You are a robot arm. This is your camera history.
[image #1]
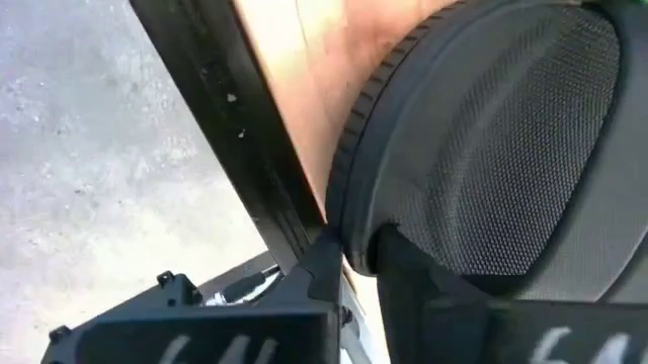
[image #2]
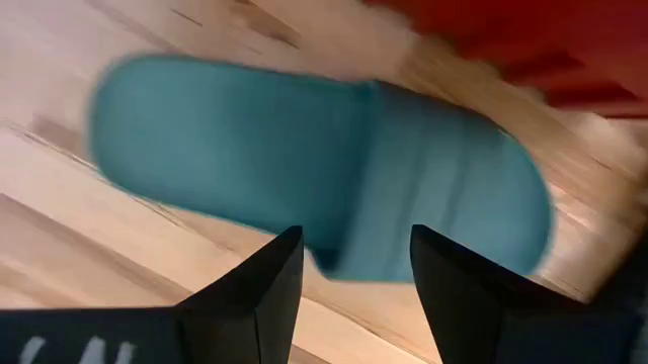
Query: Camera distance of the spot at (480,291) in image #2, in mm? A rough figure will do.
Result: 67 mm.
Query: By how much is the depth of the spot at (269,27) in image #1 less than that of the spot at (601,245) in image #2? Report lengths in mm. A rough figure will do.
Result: 143 mm.
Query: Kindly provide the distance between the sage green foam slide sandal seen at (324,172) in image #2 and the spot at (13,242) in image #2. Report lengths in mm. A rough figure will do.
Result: 199 mm.
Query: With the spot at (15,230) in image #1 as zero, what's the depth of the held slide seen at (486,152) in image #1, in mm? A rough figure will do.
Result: -660 mm.
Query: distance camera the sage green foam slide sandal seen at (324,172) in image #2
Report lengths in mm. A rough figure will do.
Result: 199 mm.
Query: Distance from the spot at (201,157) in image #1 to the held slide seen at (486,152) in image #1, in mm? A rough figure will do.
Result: 855 mm.
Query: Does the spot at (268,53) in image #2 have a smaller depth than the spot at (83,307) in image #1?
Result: Yes.
